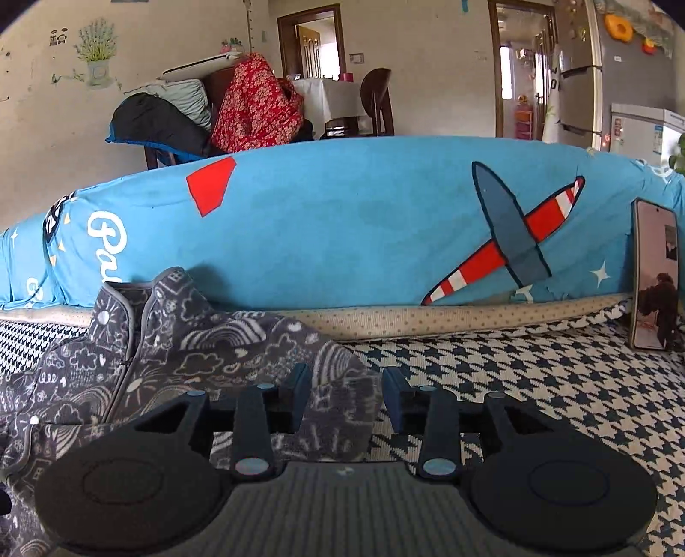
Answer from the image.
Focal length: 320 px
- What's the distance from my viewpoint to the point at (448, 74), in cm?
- Roughly 273.9 cm from the viewpoint.
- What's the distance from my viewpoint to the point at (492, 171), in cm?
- Roughly 25.6 cm from the viewpoint.
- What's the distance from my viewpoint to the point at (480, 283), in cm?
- Roughly 28.5 cm from the viewpoint.
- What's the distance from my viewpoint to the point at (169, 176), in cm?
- Roughly 30.8 cm from the viewpoint.
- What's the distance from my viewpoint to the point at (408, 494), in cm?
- Roughly 4.9 cm from the viewpoint.
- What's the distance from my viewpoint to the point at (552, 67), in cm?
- Roughly 142.0 cm from the viewpoint.
